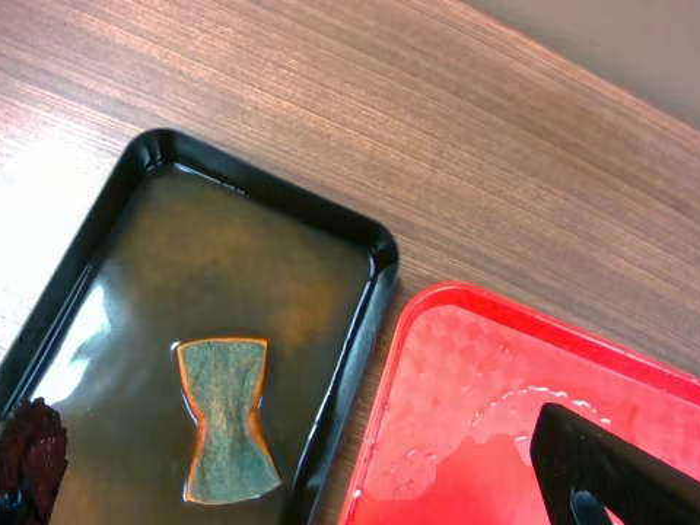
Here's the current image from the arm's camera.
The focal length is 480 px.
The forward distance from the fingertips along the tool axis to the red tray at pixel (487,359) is 209 millimetres.
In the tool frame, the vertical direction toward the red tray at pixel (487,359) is down.
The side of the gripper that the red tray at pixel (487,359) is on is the right.
